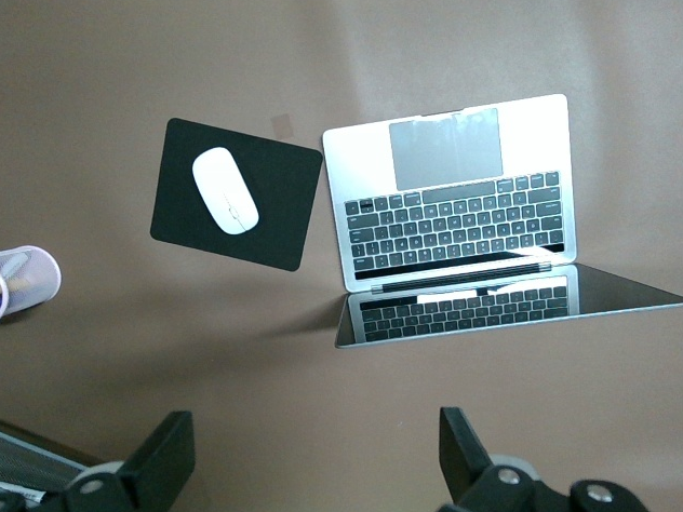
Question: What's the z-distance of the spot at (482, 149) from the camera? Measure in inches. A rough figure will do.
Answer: Roughly 21 in.

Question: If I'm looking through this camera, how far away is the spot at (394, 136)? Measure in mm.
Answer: Roughly 524 mm.

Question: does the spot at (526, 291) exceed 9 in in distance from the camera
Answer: Yes.

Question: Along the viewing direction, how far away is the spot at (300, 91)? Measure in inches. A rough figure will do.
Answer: Roughly 21 in.

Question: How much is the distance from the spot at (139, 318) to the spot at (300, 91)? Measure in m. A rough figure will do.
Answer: Roughly 0.38 m.

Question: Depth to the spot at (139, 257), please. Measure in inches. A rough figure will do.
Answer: Roughly 22 in.

